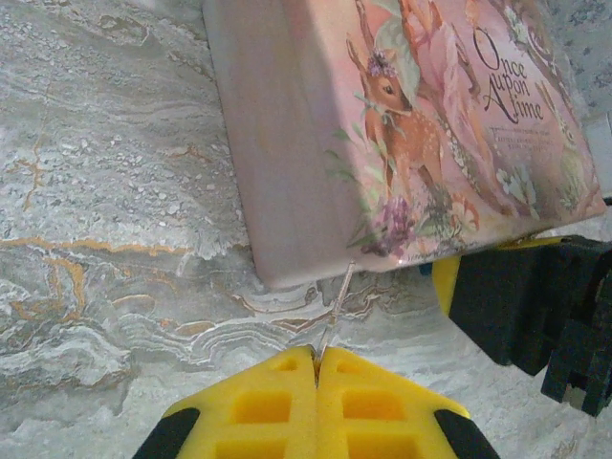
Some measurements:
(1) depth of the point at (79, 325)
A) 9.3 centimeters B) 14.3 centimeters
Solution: B
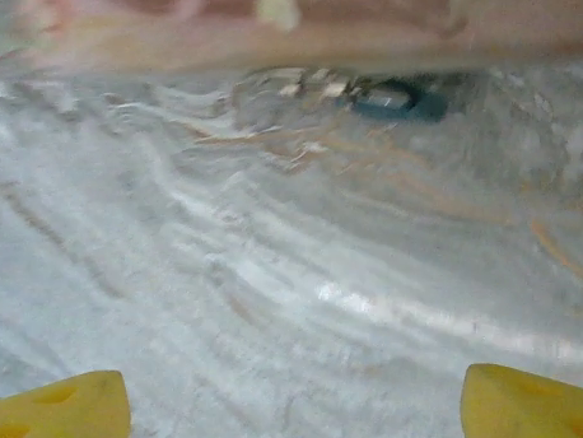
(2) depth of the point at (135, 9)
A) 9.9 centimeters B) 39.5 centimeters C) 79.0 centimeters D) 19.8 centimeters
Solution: A
